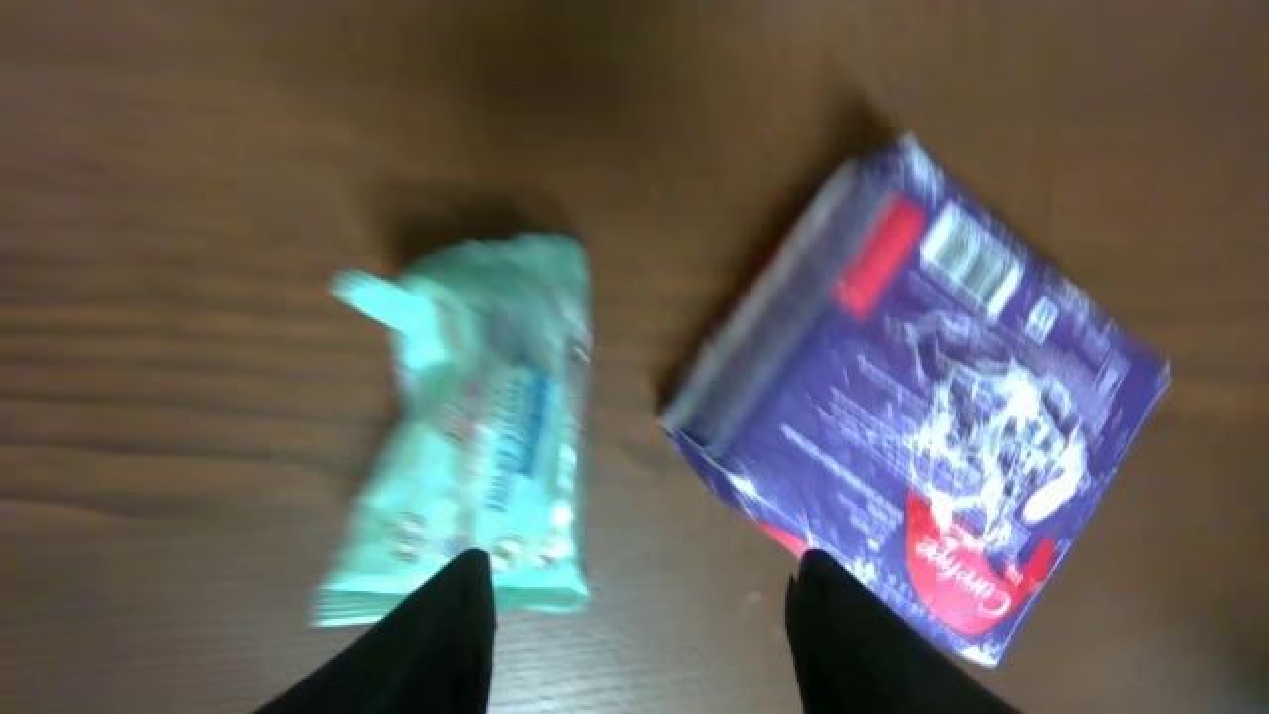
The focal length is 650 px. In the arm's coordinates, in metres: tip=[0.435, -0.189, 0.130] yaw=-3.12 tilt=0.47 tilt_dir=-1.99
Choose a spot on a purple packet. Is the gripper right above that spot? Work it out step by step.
Purple packet: at (919, 395)
Where the gripper would land: (561, 456)
Error right in the picture ≈ 0.099 m
Error up in the picture ≈ 0.021 m
Picture right, in the arm's axes = (cos(yaw), sin(yaw)) = (cos(-3.12), sin(-3.12)) = (-1.000, -0.022)
Picture up, in the arm's axes = (-sin(yaw), cos(yaw)) = (0.022, -1.000)
Move = error right × picture right + error up × picture up = 0.099 × (-1.000, -0.022) + 0.021 × (0.022, -1.000) = (-0.099, -0.023) m
New position = tip + move = (0.435, -0.189) + (-0.099, -0.023) = (0.336, -0.212) m
Length of the move = √((-0.099)² + (-0.023)²) = 0.102 m
Lined up (within 0.02 m)? 0.102 ≥ 0.02, so no
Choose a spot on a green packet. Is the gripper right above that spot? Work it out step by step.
Green packet: at (472, 486)
Where the gripper would land: (561, 456)
Error right in the picture ≈ -0.026 m
Error up in the picture ≈ -0.007 m
Picture right, in the arm's axes = (cos(yaw), sin(yaw)) = (cos(-3.12), sin(-3.12)) = (-1.000, -0.022)
Picture up, in the arm's axes = (-sin(yaw), cos(yaw)) = (0.022, -1.000)
Move = error right × picture right + error up × picture up = -0.026 × (-1.000, -0.022) + (-0.007) × (0.022, -1.000) = (0.026, 0.008) m
New position = tip + move = (0.435, -0.189) + (0.026, 0.008) = (0.461, -0.181) m
Length of the move = √(0.026² + 0.008²) = 0.027 m
Lined up (within 0.02 m)? 0.027 ≥ 0.02, so no
